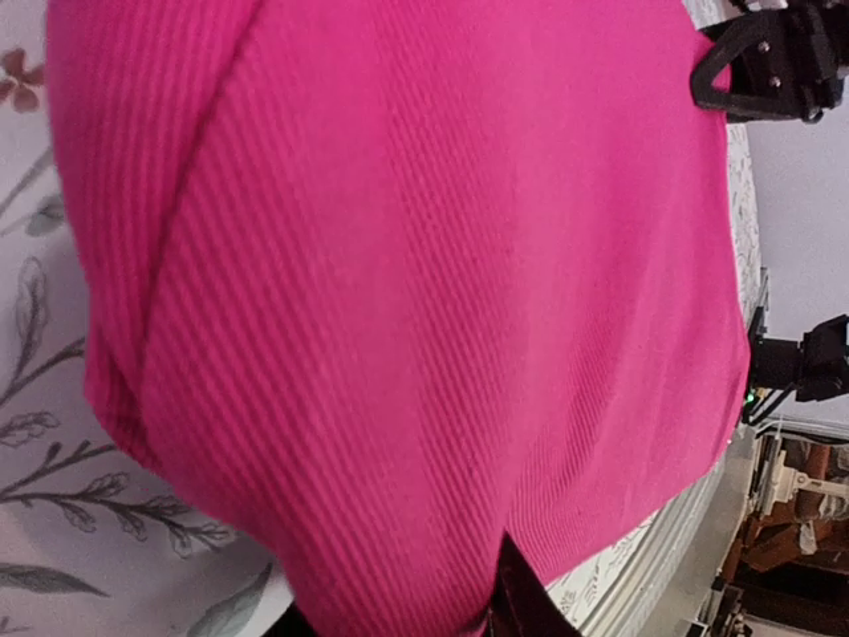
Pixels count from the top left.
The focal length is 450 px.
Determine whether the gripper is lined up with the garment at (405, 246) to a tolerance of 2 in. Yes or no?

no

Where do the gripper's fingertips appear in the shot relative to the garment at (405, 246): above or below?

below

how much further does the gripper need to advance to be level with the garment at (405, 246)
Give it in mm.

19 mm

